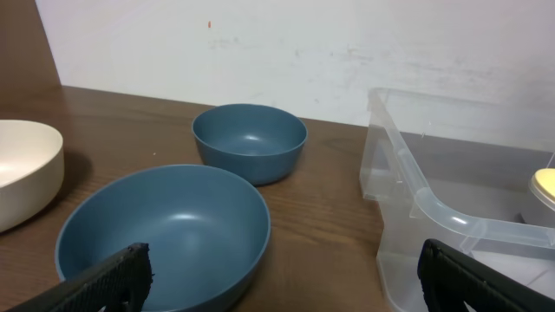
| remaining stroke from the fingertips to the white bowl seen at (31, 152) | 24.6 centimetres |
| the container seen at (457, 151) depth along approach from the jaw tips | 31.0 centimetres |
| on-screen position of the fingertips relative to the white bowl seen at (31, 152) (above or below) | Below |
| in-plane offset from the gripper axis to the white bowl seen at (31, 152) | 31.3 centimetres left / 7.8 centimetres down |
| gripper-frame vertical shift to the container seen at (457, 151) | 10.5 centimetres down |
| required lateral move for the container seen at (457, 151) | Right |
